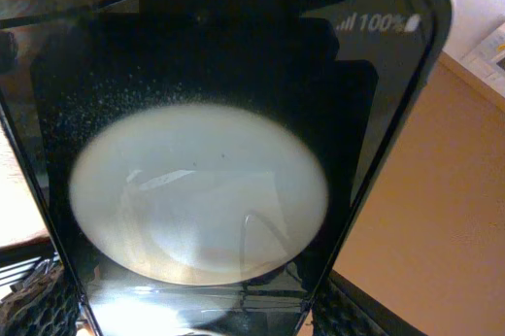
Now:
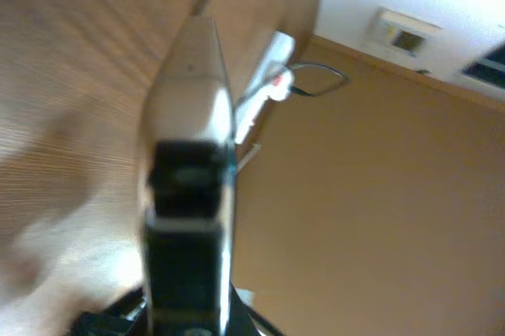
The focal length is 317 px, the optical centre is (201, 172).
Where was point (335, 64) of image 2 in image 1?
hidden
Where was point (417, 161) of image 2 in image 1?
[467, 198]
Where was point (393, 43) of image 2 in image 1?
[498, 61]
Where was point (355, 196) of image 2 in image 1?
[386, 210]
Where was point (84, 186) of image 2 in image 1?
hidden
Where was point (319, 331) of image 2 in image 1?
hidden
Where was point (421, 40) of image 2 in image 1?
out of view
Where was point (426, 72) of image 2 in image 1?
out of view
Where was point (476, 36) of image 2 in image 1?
out of view
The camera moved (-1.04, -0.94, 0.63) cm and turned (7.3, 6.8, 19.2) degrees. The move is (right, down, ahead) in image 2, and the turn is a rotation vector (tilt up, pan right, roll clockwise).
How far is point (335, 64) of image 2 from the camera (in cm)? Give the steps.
Same point in image 1: hidden, so can't triangulate
Estimated depth ≈ 91.5 cm
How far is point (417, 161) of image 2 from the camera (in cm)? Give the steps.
Same point in image 1: (467, 198)
Lens distortion: small
With the camera's turn undone = (467, 198) rotated by (-7.3, -6.8, -19.2) degrees = (410, 158)
Parallax in x = 410 − 417 = -7 px, too small to triangulate
Estimated depth ≈ 82.2 cm
